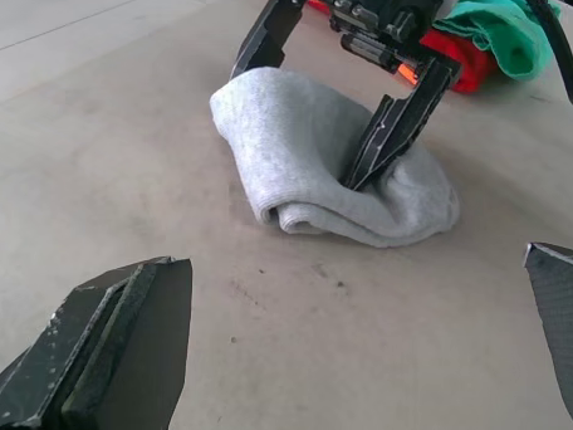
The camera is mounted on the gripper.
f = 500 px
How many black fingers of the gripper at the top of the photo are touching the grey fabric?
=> Two
What's the depth to the spot at (331, 164)? [inches] Number only.
=> 9.0
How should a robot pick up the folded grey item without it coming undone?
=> Pinch through all of its layers with a gentle but firm grip and lift it slowly.
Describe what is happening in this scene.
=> A black robotic gripper is holding or pressing on a folded grey piece of fabric on a pale, slightly marked surface. Red and green fabric lies behind it at the upper right. The dark jaws of another gripper show at the lower left and right edges.
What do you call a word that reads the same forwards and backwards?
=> A palindrome
